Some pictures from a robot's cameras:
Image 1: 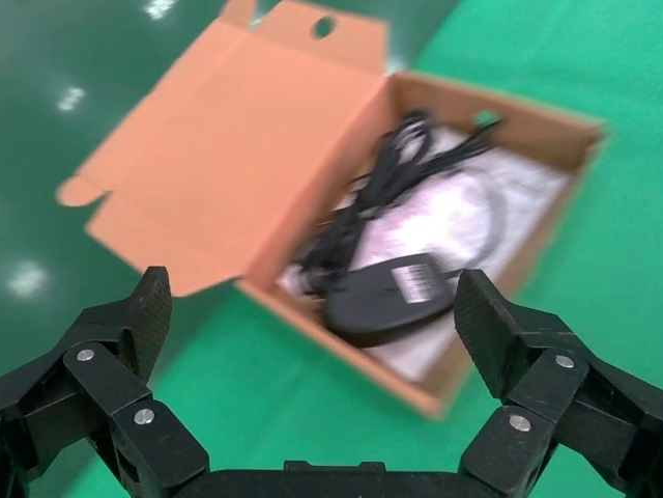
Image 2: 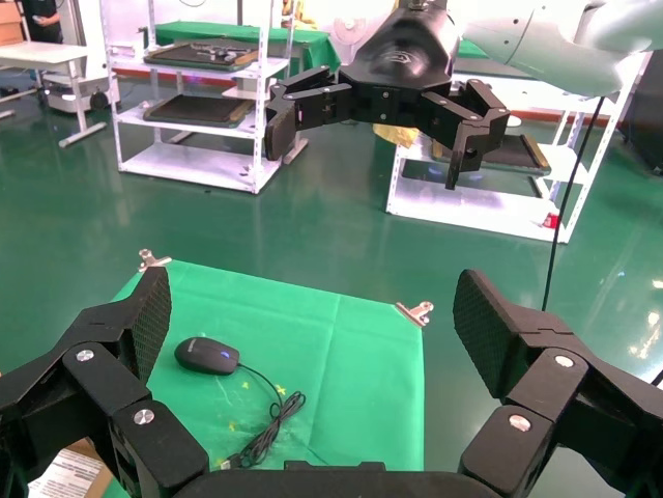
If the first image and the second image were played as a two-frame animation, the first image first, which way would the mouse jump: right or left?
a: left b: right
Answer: a
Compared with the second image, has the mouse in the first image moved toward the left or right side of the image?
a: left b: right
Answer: b
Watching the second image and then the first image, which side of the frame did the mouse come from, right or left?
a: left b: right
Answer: a
